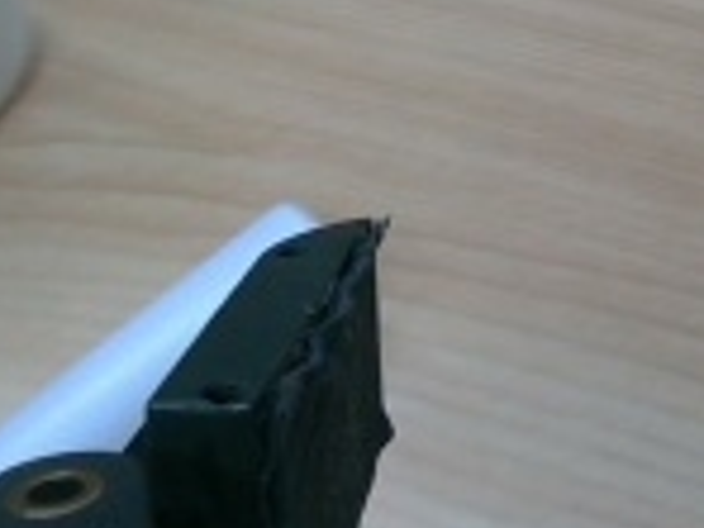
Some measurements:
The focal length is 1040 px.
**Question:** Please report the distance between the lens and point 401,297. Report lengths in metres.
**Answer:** 0.209

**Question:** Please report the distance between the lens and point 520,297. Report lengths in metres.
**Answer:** 0.202

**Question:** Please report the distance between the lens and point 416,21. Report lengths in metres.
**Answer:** 0.258

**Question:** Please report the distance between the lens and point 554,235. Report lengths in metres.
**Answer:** 0.209

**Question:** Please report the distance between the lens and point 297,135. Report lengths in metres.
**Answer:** 0.243

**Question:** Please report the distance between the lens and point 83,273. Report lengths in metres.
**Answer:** 0.232

